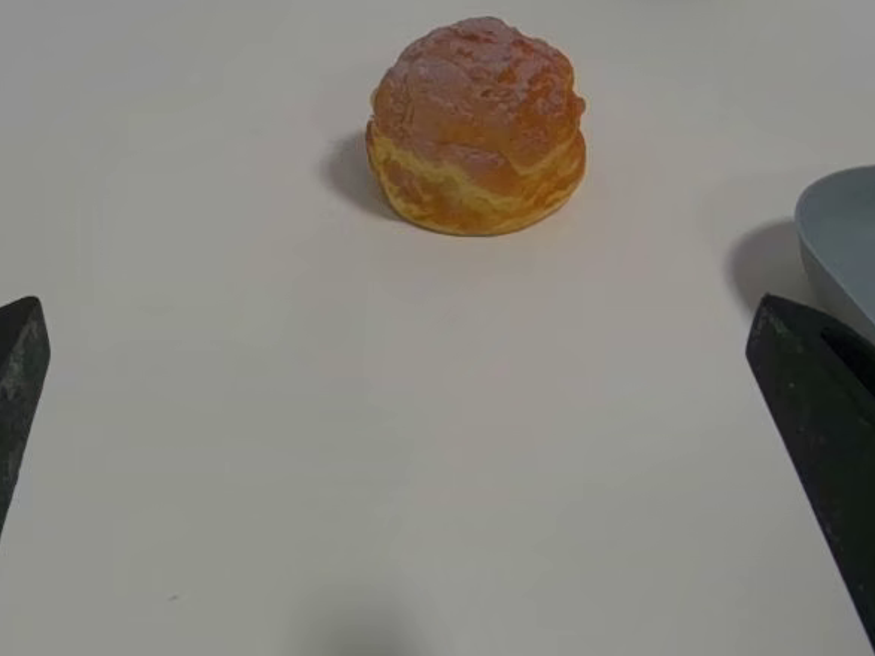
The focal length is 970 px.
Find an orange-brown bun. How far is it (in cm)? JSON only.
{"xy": [474, 137], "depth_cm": 30.6}
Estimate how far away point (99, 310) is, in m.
0.310
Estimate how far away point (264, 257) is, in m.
0.328
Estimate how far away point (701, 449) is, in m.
0.257
